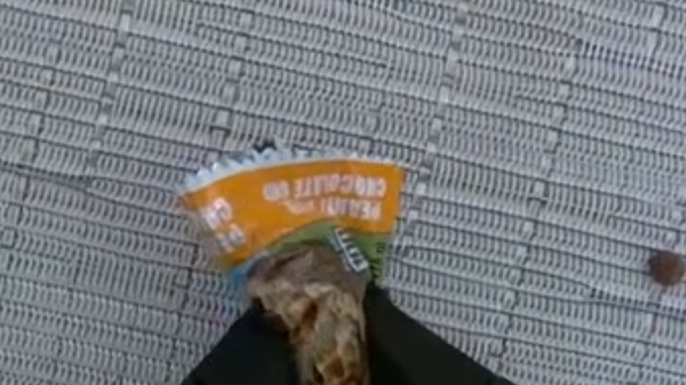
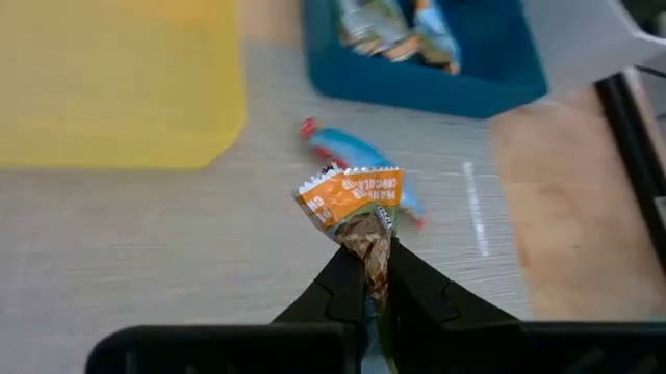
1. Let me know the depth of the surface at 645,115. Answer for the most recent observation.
58.1 centimeters
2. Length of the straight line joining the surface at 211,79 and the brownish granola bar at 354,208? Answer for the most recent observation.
21.6 centimeters
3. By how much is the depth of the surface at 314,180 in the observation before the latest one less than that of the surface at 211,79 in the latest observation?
16.0 centimeters
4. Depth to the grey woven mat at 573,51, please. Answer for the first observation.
12.6 centimeters
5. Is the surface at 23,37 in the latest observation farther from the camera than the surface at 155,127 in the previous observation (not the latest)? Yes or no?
yes
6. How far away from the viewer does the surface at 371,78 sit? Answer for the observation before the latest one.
12.2 centimeters
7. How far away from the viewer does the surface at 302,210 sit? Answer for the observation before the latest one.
10.3 centimeters
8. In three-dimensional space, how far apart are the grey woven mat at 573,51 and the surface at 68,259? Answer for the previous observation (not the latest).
10.1 centimeters
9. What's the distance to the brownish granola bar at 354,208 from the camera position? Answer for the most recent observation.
9.9 centimeters
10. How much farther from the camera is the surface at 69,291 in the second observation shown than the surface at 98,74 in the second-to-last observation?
7.6 centimeters
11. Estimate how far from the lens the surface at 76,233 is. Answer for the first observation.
11.8 centimeters
